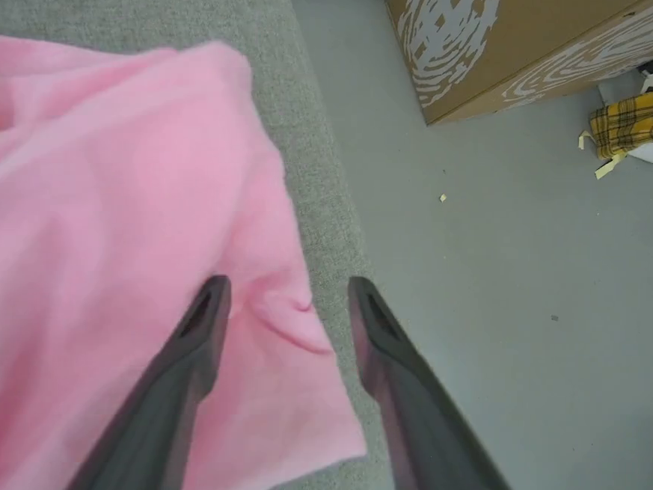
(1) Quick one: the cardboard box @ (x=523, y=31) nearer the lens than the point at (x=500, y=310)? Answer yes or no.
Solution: Yes
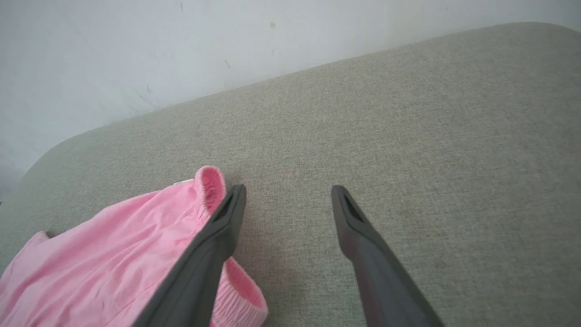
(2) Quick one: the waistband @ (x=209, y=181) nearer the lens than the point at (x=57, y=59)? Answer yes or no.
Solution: Yes
